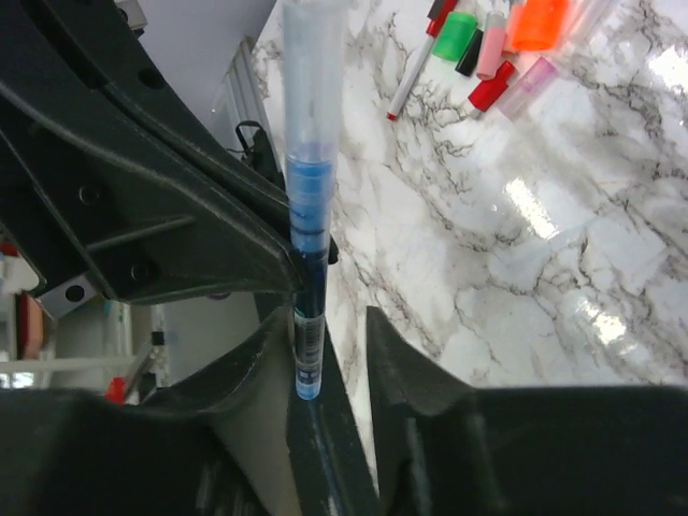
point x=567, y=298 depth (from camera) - 0.243 metres
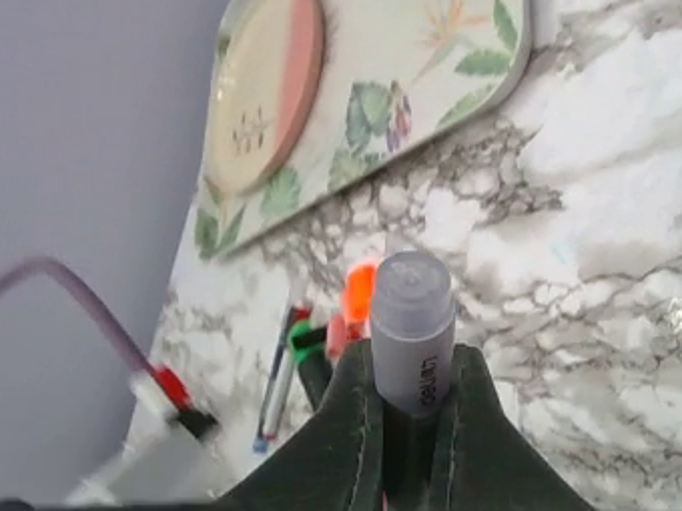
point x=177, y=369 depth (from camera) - 0.813 metres
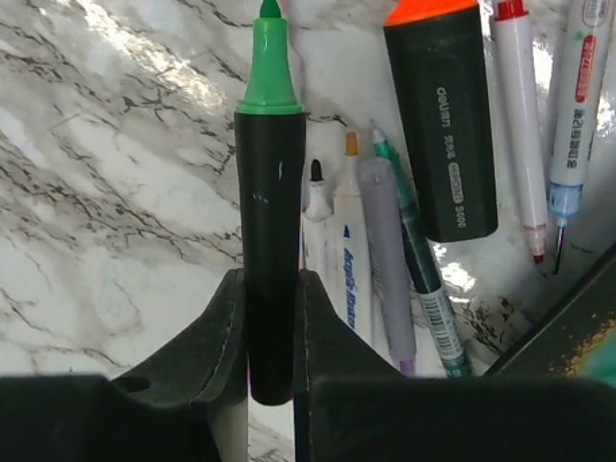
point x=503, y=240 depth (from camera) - 0.186 metres
